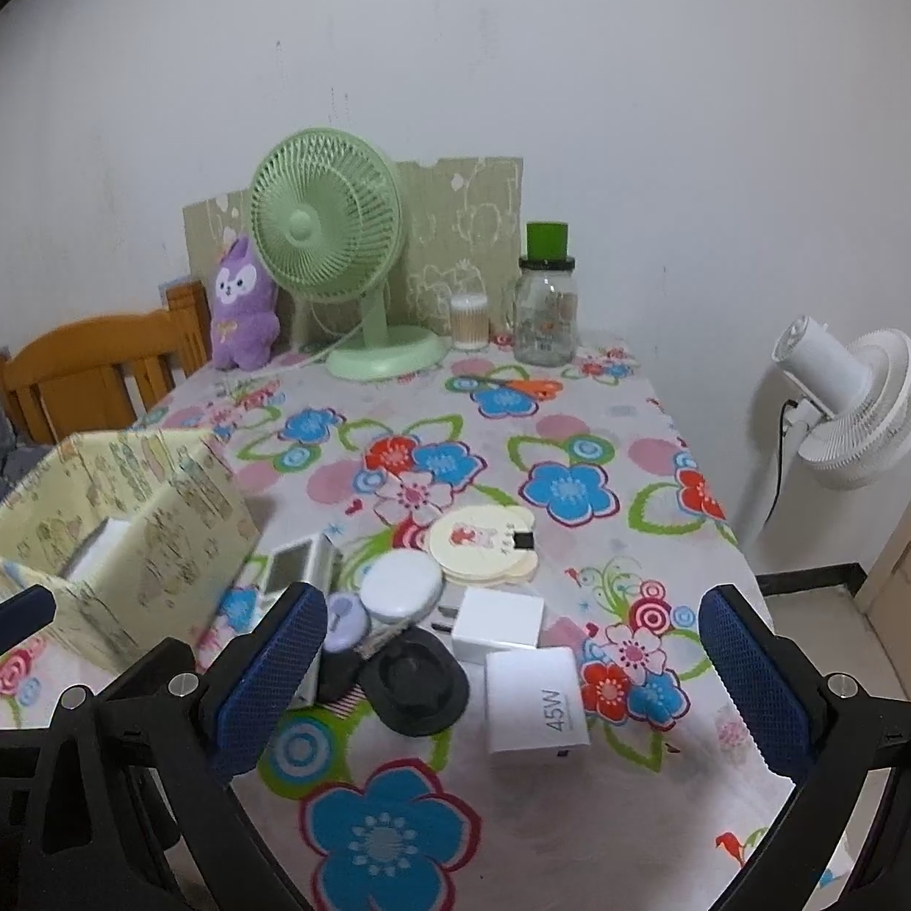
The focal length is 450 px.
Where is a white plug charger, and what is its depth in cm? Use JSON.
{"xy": [498, 621], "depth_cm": 23.0}
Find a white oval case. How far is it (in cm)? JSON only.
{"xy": [401, 584], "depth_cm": 25.9}
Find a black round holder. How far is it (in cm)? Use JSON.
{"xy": [413, 679], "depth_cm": 21.4}
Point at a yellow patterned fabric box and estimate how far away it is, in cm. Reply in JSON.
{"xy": [146, 536], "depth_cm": 18.4}
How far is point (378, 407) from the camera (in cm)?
48.7
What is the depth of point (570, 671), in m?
0.20
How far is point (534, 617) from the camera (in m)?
0.23
